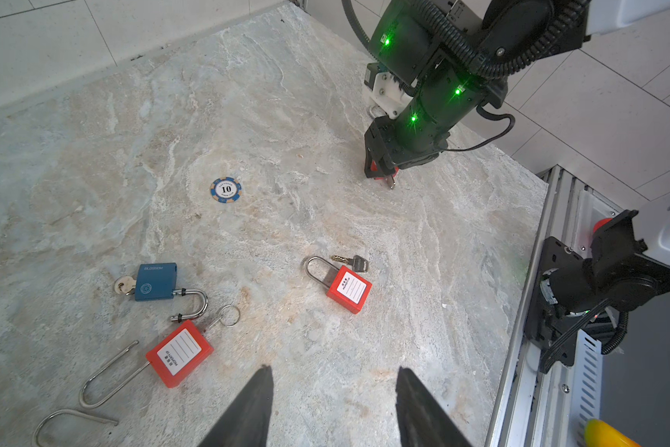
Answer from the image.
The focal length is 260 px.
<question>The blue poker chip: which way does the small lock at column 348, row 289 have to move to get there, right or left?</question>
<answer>left</answer>
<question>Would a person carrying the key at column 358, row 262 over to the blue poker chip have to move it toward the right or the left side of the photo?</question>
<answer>left</answer>
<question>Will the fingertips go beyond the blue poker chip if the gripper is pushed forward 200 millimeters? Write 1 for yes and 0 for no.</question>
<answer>0</answer>
